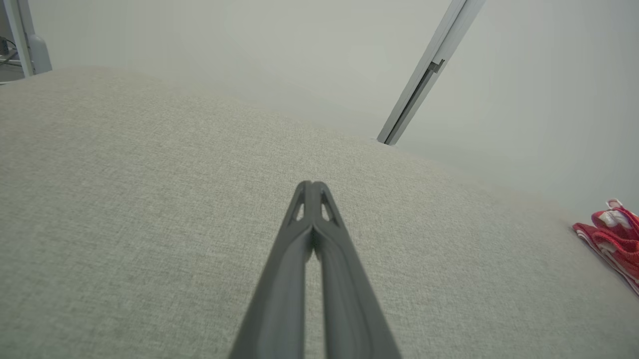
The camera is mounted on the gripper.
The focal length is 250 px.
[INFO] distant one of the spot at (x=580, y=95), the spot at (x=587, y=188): The spot at (x=587, y=188).
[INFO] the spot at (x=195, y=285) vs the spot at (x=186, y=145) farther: The spot at (x=186, y=145).
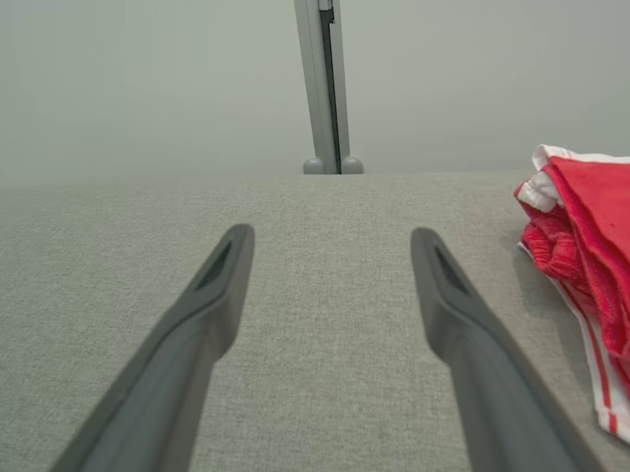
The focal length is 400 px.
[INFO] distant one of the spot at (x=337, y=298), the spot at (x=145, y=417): The spot at (x=337, y=298).
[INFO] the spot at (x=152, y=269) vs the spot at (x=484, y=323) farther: The spot at (x=152, y=269).
